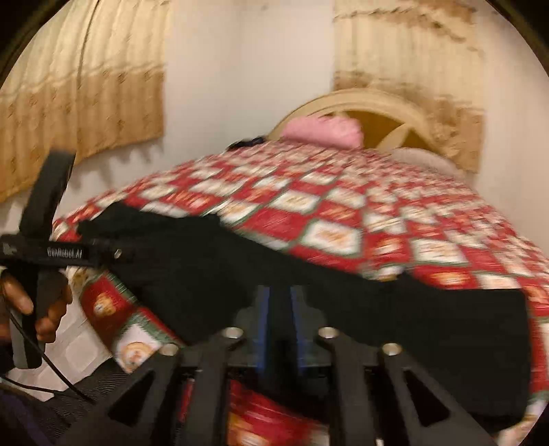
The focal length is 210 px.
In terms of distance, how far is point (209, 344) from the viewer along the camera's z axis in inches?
2.67

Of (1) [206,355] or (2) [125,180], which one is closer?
(1) [206,355]

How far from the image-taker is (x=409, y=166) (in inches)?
45.56

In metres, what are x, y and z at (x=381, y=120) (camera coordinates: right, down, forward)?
(0.878, -0.979, 1.431)

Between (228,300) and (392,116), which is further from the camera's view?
(392,116)

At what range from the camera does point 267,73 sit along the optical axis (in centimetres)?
165.6

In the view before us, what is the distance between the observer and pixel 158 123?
1.213m

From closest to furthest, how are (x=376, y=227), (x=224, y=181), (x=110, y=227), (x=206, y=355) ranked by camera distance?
(x=206, y=355) < (x=110, y=227) < (x=376, y=227) < (x=224, y=181)

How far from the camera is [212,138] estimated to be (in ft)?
6.214

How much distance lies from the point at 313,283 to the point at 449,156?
1.912 metres

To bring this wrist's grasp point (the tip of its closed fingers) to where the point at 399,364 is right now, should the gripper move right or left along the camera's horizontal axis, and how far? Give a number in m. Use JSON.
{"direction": "right", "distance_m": 0.040}

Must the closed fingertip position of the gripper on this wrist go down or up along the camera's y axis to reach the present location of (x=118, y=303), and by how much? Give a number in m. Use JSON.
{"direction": "down", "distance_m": 0.037}

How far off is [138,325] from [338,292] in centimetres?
19.5

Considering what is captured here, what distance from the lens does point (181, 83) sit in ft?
4.239

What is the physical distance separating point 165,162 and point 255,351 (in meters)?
1.810

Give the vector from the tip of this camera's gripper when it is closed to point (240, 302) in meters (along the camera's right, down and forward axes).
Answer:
(-0.033, 0.022, 0.047)

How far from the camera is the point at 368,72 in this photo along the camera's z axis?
1.293 meters

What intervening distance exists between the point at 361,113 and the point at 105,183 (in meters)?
2.051

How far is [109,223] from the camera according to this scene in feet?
0.907

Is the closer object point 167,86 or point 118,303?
point 118,303

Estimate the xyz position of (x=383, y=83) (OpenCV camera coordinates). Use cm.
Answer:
(91.8, -132.4, 129.5)

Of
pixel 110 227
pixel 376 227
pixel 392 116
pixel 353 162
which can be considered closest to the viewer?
pixel 110 227

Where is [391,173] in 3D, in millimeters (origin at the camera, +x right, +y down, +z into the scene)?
(511, -278, 813)

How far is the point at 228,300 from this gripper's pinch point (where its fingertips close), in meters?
0.070

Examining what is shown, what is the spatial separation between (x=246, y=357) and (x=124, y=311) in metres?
0.185

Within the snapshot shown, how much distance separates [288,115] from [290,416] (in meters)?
2.092

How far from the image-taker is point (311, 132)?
138.7 centimetres
